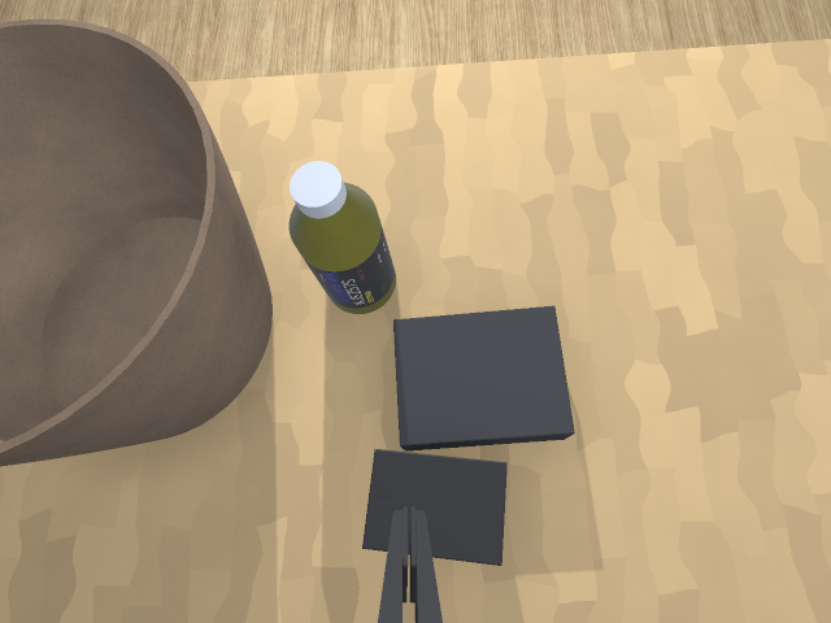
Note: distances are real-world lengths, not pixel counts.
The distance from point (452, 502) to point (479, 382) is 12 cm.
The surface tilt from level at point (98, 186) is 79°.
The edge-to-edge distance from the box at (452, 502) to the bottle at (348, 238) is 12 cm.
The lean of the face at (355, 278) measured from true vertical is 0°.
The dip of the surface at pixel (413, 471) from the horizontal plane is 0°.
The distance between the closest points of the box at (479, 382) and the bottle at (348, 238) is 3 cm.
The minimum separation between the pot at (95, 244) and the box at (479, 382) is 9 cm.
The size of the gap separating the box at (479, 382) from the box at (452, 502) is 1 cm.
